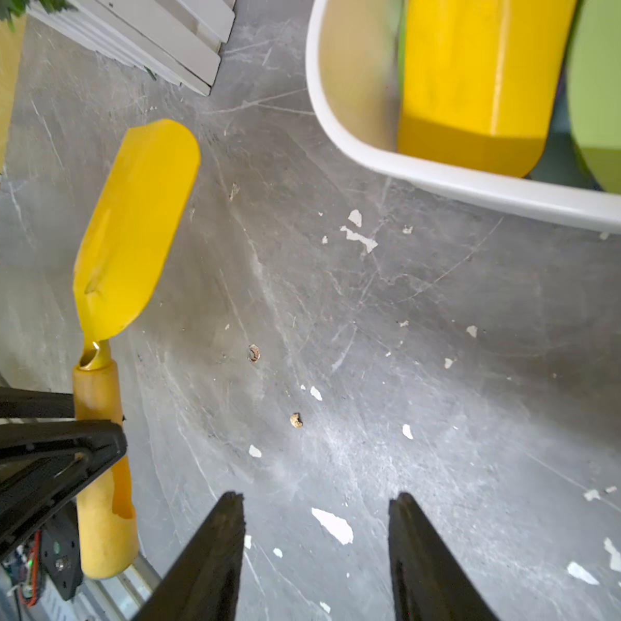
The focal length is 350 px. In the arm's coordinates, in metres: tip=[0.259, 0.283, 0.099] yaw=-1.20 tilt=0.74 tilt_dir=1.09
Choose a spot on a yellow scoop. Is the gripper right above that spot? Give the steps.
Yellow scoop: at (139, 223)
Going straight down, the gripper lands at: (408, 434)
Gap right in the picture ≈ -0.081 m
Gap up in the picture ≈ 0.086 m
Picture right, in the arm's axes = (cos(yaw), sin(yaw)) = (cos(-1.20), sin(-1.20)) = (0.362, -0.932)
Picture up, in the arm's axes = (-sin(yaw), cos(yaw)) = (0.932, 0.362)
Move = gap right × picture right + gap up × picture up = -0.081 × (0.362, -0.932) + 0.086 × (0.932, 0.362) = (0.051, 0.107) m
New position = tip + move = (0.259, 0.283) + (0.051, 0.107) = (0.310, 0.390) m
Distance to move = √(0.051² + 0.107²) = 0.119 m
Lined up (within 0.02 m)? 0.119 ≥ 0.02, so no
